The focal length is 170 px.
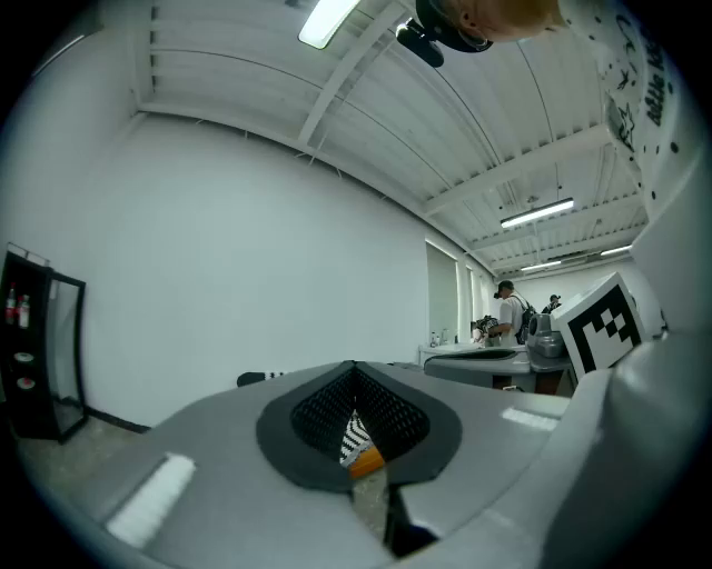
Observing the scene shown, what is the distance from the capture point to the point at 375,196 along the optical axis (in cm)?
206.9

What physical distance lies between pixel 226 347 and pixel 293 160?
70.41 inches

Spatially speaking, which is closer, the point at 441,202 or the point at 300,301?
the point at 300,301

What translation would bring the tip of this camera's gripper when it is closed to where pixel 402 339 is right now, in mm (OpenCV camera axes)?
(536, 619, 1766)

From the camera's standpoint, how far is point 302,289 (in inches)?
51.71

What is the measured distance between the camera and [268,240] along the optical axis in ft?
3.995

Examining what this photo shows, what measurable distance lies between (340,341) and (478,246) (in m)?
3.727

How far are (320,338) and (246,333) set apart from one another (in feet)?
1.881

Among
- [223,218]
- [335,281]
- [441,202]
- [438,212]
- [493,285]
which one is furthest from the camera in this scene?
[493,285]

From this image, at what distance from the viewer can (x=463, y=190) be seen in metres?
1.831

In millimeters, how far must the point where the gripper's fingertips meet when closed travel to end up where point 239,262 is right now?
1293

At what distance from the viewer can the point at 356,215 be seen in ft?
5.944

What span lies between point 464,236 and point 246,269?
3.897 m

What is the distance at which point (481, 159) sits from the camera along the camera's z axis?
1419 millimetres

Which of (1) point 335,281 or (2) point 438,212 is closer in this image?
(1) point 335,281

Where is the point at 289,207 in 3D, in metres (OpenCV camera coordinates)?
(-0.587, -0.671, 1.367)

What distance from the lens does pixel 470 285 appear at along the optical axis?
381.0cm

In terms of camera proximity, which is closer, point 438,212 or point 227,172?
point 227,172

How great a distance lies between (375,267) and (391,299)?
411 millimetres

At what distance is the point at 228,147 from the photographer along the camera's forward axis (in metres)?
1.067

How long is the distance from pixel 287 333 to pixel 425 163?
229.8cm

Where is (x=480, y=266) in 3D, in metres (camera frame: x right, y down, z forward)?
(3.663, -0.480, 4.288)

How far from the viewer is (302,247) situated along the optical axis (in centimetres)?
137.5

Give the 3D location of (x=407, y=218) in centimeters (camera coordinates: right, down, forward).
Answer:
(79.2, -98.0, 241.1)

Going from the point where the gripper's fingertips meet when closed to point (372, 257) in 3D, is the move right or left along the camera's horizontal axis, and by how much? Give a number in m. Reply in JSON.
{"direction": "right", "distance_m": 0.172}

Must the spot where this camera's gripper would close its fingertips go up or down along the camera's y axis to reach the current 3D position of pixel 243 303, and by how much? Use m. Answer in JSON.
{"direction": "down", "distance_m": 0.097}

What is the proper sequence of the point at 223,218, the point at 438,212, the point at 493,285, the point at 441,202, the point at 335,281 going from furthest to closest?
the point at 493,285, the point at 438,212, the point at 441,202, the point at 335,281, the point at 223,218
